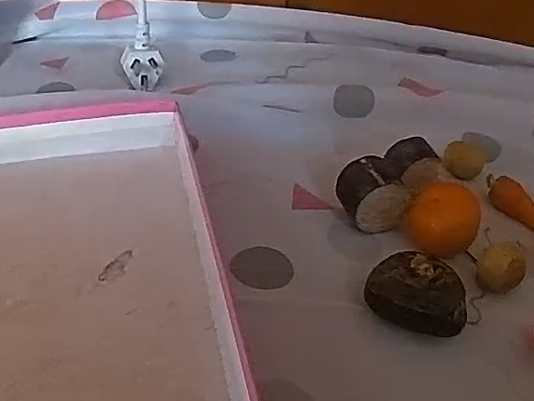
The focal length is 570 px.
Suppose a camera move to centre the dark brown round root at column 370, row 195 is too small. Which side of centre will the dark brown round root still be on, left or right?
Right.
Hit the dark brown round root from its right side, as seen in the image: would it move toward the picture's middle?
Yes.
